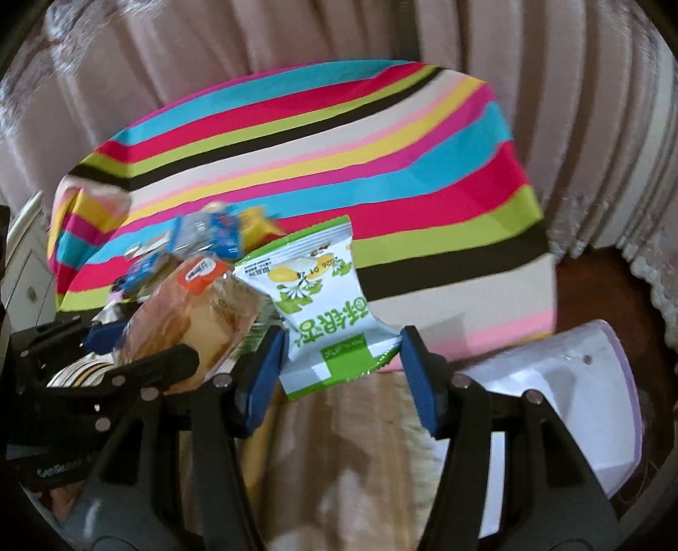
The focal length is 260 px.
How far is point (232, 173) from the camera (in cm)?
46.1
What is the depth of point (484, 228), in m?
0.29
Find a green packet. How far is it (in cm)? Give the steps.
Pixel: (304, 270)
Endpoints: (287, 236), (349, 380)
Span in pixels = sqrt((349 - 287)^2 + (380 - 236)^2) = 157 px
Physical span: about 7.0 cm
Depth = focal length * physical span / span in pixels = 260 * 7.0 / 157 = 11.6 cm
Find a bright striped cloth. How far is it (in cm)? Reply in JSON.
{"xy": [406, 148], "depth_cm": 38.9}
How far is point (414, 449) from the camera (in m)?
0.14
